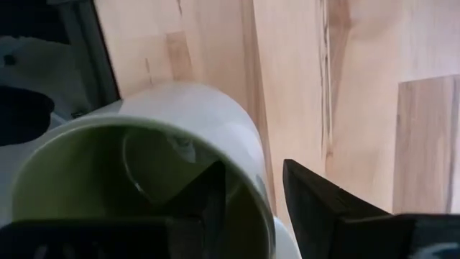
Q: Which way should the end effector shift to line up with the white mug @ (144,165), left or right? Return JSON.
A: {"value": "left"}
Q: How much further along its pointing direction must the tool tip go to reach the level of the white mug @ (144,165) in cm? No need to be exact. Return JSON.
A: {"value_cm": 5}
